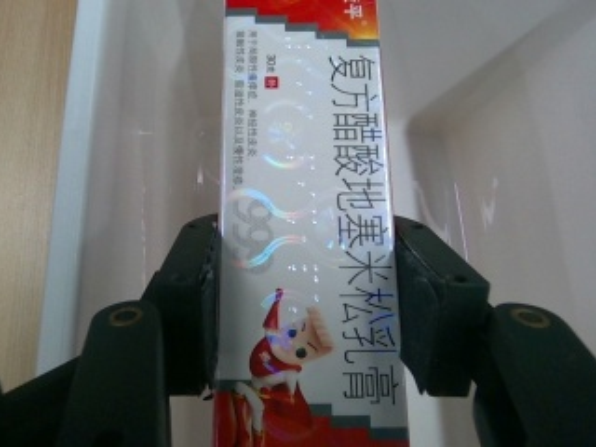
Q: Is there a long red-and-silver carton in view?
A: yes
